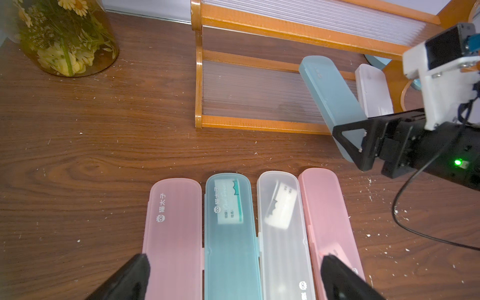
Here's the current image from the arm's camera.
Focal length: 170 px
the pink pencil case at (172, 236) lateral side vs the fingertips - Left.
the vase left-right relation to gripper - Left.
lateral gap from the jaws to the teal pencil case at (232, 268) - 1.0 cm to the left.
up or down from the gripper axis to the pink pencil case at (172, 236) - Down.
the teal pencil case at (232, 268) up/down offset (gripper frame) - 13.4 cm down.
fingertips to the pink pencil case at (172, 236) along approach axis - 10.0 cm.
